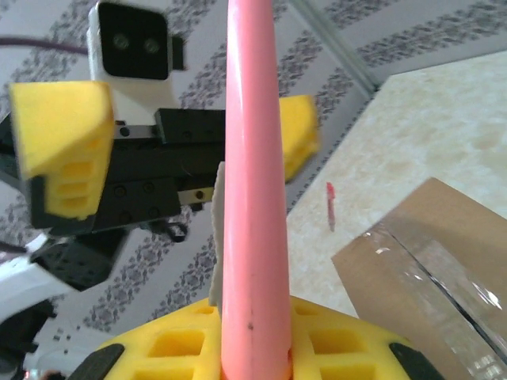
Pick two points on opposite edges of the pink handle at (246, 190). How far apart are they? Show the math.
Real size ≈ 1.1 cm
Edge pixels: (225, 190), (283, 190)
Size in pixels = 283 − 225 = 58 px
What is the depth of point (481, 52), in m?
0.588
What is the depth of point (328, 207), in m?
0.682
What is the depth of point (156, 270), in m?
0.780
